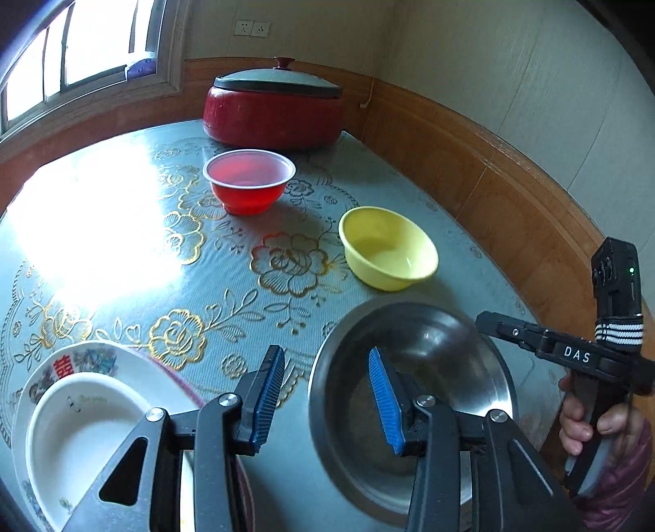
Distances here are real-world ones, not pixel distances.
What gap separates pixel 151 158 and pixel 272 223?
12.96 inches

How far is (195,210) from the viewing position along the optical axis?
0.290m

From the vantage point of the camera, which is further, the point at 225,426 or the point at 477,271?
the point at 477,271

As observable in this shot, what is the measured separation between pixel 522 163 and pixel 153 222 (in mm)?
1185

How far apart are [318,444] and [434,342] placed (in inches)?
5.58

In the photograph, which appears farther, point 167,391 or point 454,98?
point 454,98

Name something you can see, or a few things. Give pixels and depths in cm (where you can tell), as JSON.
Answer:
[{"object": "red lidded cooker", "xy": [274, 110], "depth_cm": 37.1}, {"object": "steel basin", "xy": [426, 352], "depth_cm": 21.0}, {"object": "flowered plate", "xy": [89, 360]}, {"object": "white dish", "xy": [77, 430]}, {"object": "yellow bowl", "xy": [389, 251], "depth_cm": 30.8}, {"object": "smaller red bowl", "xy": [248, 183]}]

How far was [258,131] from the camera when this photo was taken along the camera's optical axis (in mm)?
396

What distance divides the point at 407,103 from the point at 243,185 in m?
1.277

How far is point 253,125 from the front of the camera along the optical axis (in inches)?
15.15

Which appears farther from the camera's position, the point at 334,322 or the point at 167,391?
the point at 334,322

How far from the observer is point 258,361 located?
194 millimetres

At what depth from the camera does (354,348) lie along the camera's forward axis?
17.4cm

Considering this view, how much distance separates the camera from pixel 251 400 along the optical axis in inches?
3.07

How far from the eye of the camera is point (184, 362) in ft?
0.572

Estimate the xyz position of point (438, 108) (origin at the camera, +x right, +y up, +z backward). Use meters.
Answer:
(0.564, 0.887, -0.932)

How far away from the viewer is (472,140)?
2.810ft

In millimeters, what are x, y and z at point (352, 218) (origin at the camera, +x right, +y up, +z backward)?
(31, 76, -278)
